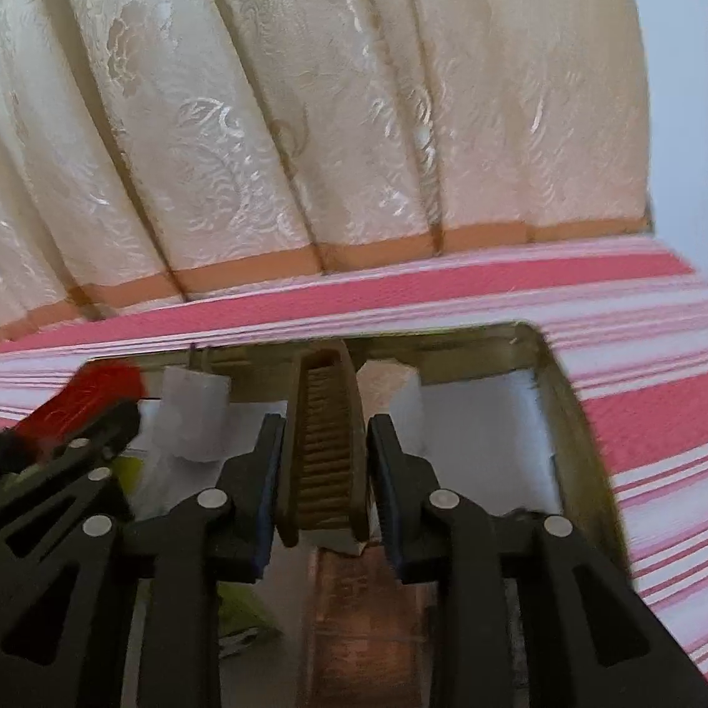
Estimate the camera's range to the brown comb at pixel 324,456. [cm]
approx. 10.9 centimetres
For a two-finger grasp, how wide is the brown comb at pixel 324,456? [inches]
approx. 1.0 inches
